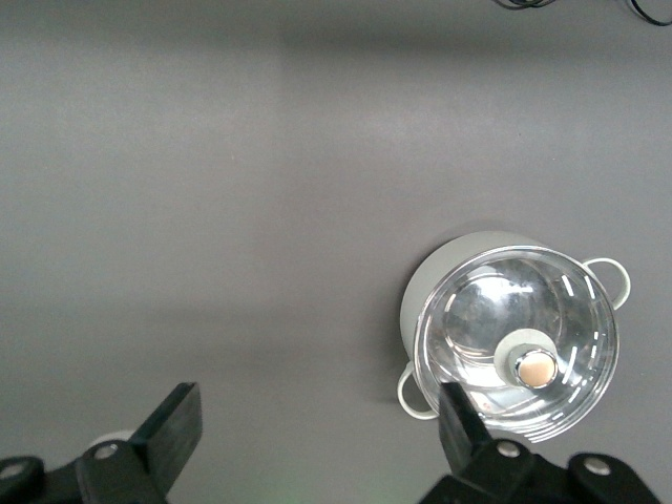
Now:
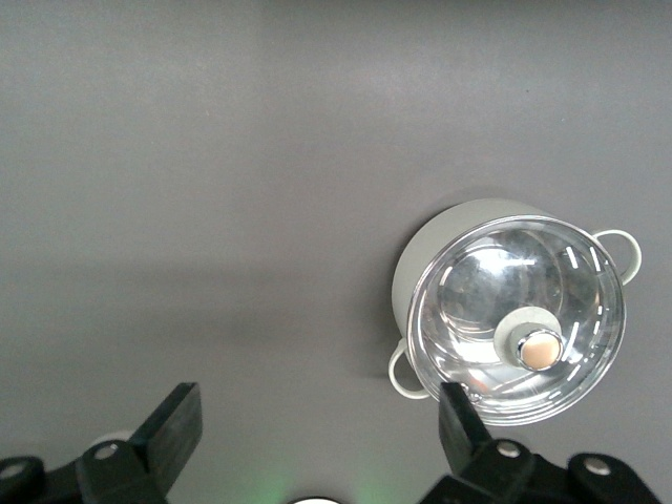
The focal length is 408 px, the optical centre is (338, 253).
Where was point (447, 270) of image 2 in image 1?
[451, 297]
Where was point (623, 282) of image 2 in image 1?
[614, 308]
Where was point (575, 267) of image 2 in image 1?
[572, 294]
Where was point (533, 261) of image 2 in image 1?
[532, 289]
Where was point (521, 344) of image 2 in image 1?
[518, 364]
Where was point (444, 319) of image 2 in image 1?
[450, 344]
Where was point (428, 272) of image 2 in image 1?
[432, 298]
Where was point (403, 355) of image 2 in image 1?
[411, 376]
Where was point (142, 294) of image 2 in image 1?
[168, 321]
